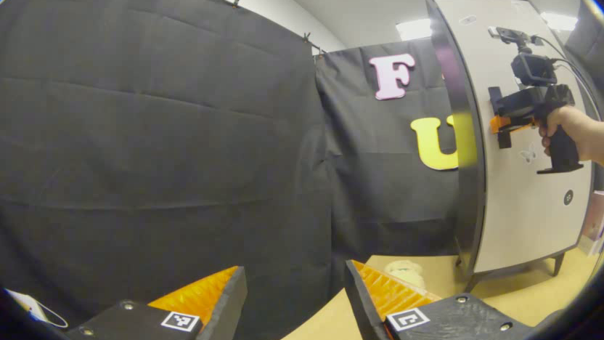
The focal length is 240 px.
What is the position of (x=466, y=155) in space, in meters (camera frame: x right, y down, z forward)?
(0.452, -0.030, 0.522)

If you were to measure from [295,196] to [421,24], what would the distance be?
321.7 centimetres

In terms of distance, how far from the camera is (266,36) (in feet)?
3.676

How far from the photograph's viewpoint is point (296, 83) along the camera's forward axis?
4.232ft

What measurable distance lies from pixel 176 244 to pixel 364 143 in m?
1.032

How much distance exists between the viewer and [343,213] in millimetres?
1203

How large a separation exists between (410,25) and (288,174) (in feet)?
10.242

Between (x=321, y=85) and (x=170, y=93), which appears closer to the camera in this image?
(x=170, y=93)

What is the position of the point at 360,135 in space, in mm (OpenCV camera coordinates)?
(321, -208, 1225)

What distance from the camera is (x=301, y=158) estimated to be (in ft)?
3.998

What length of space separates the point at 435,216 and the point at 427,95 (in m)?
0.765

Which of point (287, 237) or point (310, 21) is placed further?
point (310, 21)

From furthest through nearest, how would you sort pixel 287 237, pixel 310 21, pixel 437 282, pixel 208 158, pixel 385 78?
pixel 310 21 > pixel 385 78 > pixel 287 237 > pixel 208 158 > pixel 437 282

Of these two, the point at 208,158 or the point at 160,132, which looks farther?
the point at 208,158

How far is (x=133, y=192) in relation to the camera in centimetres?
59.1

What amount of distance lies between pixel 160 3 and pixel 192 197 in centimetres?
91.8

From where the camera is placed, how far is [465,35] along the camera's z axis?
15.65 inches

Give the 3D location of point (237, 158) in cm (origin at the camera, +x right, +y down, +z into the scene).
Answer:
(-26.7, -4.9, 92.7)

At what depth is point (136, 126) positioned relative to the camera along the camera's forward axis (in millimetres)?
601

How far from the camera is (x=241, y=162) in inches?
37.18

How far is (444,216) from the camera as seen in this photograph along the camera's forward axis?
99.3 cm

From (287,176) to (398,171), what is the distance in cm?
56.1

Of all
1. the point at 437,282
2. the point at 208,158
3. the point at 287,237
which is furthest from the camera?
the point at 287,237
